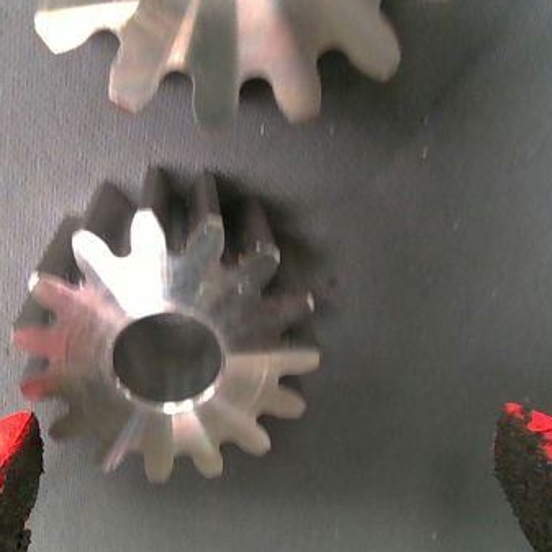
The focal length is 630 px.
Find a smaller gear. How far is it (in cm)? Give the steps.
Pixel: (125, 298)
Opposite edges: (37, 399), (278, 270)
Span in pixels = sqrt((278 - 37)^2 + (399 - 270)^2) = 273 px
True span ≈ 3.6 cm
Depth = focal length * true span / span in pixels = 630 * 3.6 / 273 = 8.3 cm
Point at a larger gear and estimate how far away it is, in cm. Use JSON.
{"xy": [226, 23], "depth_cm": 6.2}
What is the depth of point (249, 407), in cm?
8.6
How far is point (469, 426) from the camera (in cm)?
11.6
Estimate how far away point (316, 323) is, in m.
0.108
